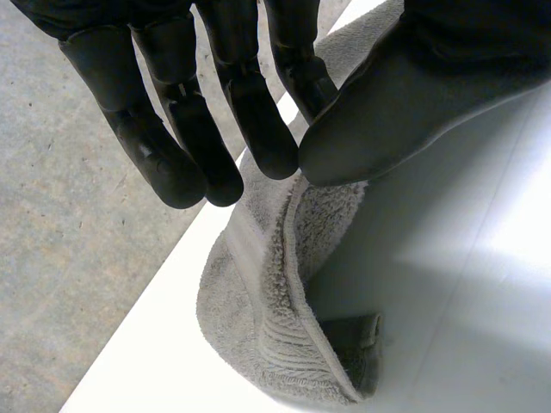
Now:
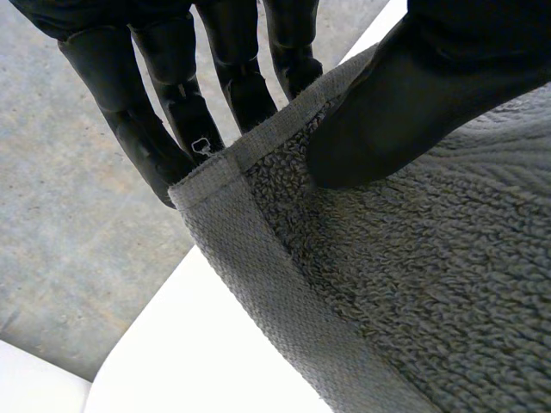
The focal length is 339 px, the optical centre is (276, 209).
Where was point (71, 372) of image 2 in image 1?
out of view
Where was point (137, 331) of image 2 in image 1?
[82, 391]
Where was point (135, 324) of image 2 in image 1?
[81, 384]
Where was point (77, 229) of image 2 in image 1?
[21, 303]
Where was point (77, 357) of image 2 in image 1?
out of view
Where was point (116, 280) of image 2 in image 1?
[61, 345]
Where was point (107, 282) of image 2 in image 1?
[52, 348]
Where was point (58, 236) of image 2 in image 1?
[1, 312]
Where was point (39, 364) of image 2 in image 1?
out of view
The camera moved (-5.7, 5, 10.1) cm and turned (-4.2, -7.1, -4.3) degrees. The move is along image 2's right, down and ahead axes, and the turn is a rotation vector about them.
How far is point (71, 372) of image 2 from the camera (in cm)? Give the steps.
Match in image 1: out of view, so can't triangulate
Depth by eye ≈ 49.0 cm
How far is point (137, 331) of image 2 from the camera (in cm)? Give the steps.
Match in image 1: (82, 391)
Lens distortion: small
Without the rotation = (82, 391) rotated by (4.2, 7.1, 4.3) degrees = (129, 338)
Disparity in x = 129 - 137 = -8 px, too small to triangulate
Depth by eye ≈ 47.7 cm
